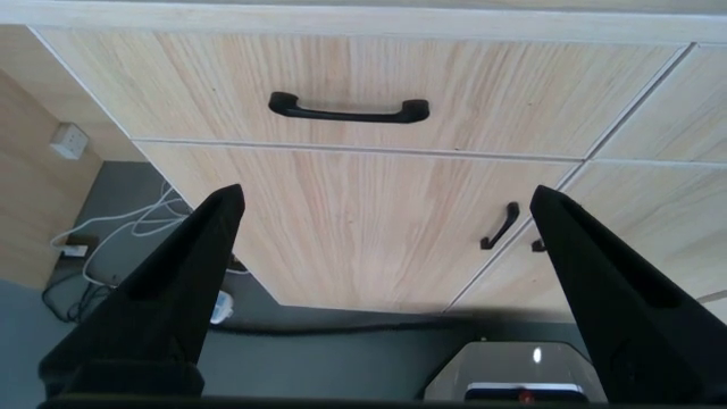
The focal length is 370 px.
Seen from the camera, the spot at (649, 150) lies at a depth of 33 centimetres.
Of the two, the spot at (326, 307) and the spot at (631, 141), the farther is the spot at (326, 307).
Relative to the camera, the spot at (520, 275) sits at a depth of 65 centimetres.
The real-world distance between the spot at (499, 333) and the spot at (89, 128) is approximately 123 centimetres.
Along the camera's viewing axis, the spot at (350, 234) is 53 centimetres out.
